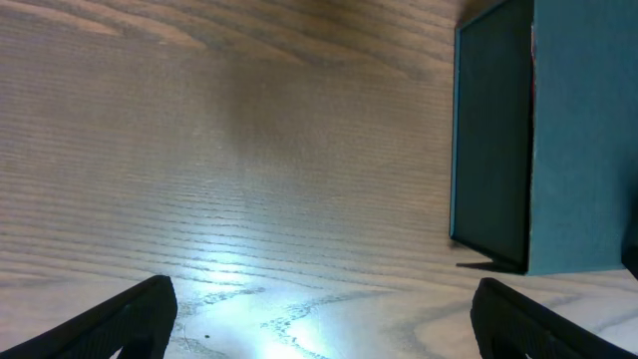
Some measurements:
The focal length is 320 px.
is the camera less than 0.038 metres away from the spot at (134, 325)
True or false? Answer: False
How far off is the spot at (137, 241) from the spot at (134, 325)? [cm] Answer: Around 19.1 centimetres
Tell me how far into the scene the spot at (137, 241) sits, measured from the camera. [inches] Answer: Around 9.5 inches
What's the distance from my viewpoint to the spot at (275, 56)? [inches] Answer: Around 9.8 inches
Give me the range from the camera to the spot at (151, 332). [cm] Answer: Around 8.3 centimetres
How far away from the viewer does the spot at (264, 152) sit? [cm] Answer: Around 25.2 centimetres
